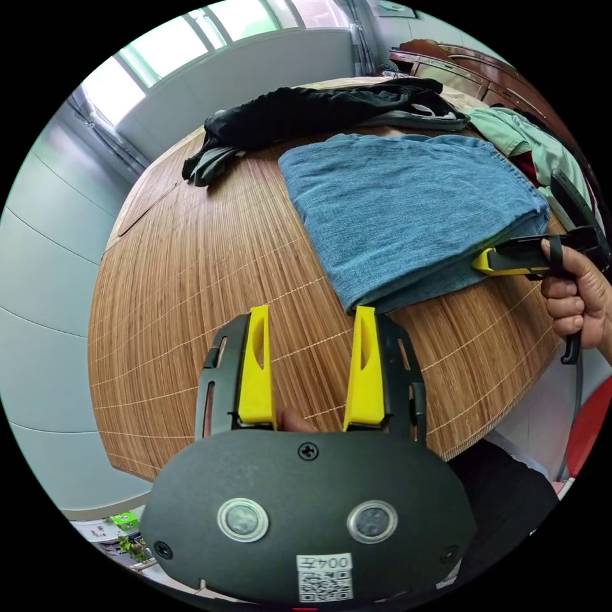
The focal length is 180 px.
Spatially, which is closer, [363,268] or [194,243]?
[363,268]

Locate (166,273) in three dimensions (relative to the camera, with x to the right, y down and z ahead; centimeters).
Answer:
(-33.8, -9.2, 34.5)

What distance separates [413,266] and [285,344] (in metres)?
0.191

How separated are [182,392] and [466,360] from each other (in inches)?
17.73

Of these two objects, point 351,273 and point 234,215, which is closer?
point 351,273

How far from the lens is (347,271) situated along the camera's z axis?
20.7cm

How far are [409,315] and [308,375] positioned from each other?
0.497 feet

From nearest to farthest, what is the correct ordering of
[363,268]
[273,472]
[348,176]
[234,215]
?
[273,472], [363,268], [348,176], [234,215]

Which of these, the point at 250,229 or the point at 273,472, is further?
the point at 250,229

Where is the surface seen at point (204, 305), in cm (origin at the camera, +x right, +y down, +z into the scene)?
(-18.6, -1.1, 29.1)

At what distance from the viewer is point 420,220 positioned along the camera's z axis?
0.687 feet

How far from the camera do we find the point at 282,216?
0.981 feet

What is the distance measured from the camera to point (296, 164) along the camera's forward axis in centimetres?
27.4

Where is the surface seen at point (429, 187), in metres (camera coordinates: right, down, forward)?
(0.211, -0.214, 0.224)

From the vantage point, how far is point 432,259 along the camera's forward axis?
0.191 metres

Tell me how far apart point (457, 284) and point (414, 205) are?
13.5 centimetres

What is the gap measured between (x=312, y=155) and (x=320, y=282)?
262 millimetres

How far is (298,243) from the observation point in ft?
0.901

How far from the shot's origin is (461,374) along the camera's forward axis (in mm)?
176

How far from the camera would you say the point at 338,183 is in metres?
0.249

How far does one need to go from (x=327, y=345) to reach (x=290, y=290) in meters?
0.094

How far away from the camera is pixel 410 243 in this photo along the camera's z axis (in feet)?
0.663

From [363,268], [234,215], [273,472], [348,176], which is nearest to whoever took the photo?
[273,472]
